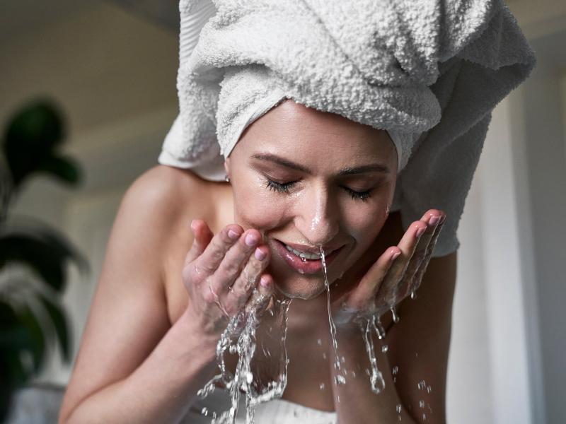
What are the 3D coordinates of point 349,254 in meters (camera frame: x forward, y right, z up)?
(0.65, 0.08, -0.05)

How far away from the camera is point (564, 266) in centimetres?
63

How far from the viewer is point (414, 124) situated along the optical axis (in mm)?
576

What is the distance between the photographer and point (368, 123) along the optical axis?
0.55 m

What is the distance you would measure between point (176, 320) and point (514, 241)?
0.52 m

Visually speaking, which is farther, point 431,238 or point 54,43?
point 54,43

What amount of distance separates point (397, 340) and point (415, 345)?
3cm

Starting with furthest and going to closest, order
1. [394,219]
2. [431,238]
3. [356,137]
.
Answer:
[394,219] → [431,238] → [356,137]

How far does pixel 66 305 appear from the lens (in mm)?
2375

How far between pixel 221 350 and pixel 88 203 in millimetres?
1953

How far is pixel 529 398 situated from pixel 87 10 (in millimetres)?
2429

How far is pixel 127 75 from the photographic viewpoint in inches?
88.7

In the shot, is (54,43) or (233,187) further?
(54,43)

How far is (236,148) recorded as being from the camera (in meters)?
0.64

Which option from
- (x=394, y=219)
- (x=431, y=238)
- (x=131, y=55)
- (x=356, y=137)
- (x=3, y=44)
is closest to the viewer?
(x=356, y=137)

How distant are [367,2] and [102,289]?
0.57 m

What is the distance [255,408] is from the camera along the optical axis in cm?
85

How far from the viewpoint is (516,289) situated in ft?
2.25

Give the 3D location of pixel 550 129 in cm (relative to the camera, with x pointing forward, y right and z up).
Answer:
(63, 33, 10)

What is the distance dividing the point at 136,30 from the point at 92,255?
104cm

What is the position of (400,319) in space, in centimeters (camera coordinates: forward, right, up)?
(85, 19, -18)

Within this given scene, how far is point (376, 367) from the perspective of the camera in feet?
2.58
